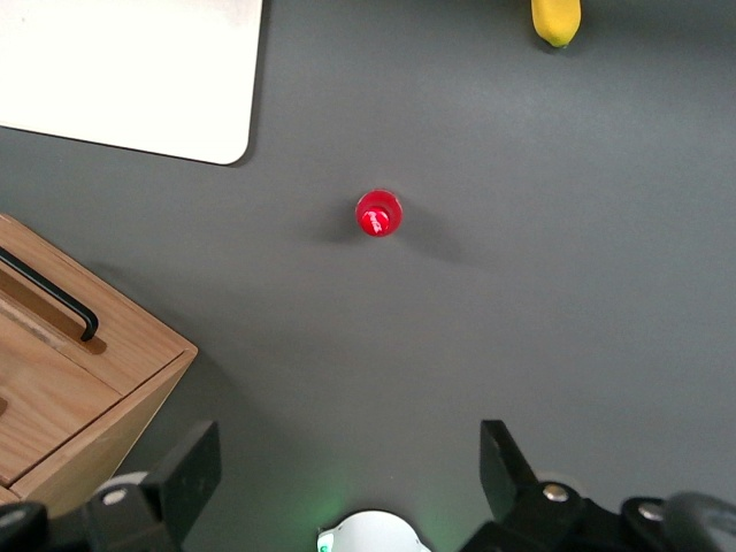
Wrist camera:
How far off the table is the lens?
Approx. 0.612m.
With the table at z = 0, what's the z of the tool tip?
Approx. 0.474m.
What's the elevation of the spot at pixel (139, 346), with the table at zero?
Approx. 0.079m.
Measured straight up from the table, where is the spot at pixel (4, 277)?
Approx. 0.118m.
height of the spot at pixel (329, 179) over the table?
Approx. 0.000m.
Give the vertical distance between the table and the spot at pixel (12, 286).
Approx. 0.124m.
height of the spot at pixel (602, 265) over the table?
Approx. 0.000m.
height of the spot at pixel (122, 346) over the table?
Approx. 0.099m.
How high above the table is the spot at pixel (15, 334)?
Approx. 0.181m.
